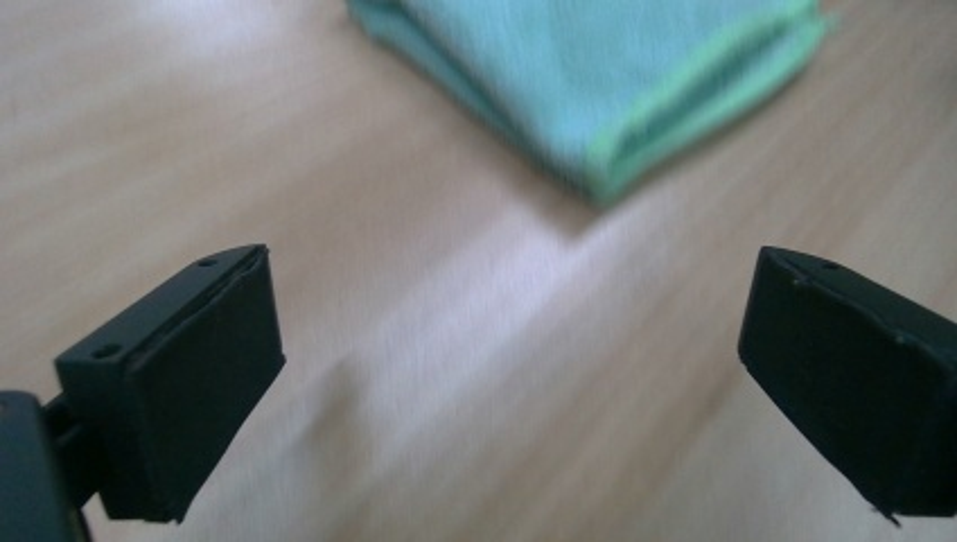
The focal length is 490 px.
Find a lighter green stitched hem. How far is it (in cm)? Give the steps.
Position in the image: (626, 150)
Edges: (682, 68), (719, 122)
Apparent size = √((719 − 682)² + (122 − 68)²) = 65 px
Actual size ≈ 2.1 cm
Distance = focal length × actual size / apparent size = 490 × 2.1 / 65 = 15.8 cm
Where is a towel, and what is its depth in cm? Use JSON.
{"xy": [606, 80], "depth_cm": 16.2}
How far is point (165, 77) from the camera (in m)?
0.162
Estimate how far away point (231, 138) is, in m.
0.151
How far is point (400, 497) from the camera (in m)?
0.110
